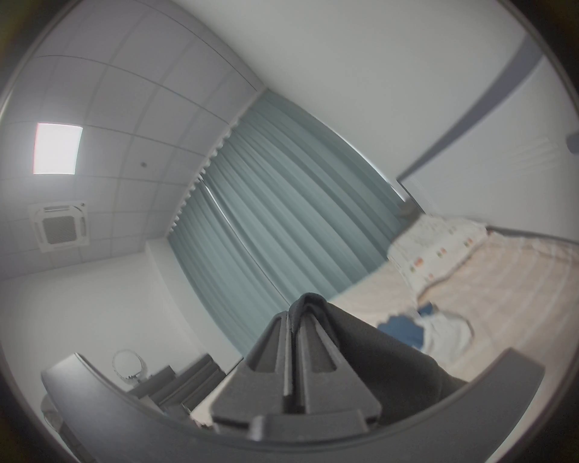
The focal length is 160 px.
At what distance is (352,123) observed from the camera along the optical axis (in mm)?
974

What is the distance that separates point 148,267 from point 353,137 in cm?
391.5

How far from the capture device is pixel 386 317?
0.57m

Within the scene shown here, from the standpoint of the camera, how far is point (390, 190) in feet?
4.36

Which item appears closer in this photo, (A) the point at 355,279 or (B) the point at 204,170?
(A) the point at 355,279

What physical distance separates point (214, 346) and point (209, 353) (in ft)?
0.53

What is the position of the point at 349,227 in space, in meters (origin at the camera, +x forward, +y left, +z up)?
(1.498, -0.610, 0.045)

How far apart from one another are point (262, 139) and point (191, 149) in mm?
1028

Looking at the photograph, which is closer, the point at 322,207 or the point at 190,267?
the point at 322,207

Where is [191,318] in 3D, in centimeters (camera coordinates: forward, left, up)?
(221.2, 167.2, -150.1)

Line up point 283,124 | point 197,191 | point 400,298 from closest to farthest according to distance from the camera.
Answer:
point 400,298 < point 283,124 < point 197,191

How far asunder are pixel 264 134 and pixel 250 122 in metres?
0.34

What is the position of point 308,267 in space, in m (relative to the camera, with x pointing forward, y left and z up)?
(1.693, -0.222, -0.399)

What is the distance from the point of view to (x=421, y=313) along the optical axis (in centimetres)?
39.0

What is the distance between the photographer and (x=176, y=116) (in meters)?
1.29

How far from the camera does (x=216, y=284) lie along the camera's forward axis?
2.29 metres

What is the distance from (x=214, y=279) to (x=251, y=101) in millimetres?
2713

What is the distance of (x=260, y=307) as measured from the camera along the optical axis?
200.4cm

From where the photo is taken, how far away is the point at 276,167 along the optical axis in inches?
68.10

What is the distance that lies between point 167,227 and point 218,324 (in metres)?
2.11

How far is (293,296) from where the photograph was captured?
179.3cm

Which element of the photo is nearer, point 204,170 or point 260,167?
point 260,167

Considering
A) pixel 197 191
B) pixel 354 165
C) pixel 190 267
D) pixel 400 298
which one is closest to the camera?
pixel 400 298
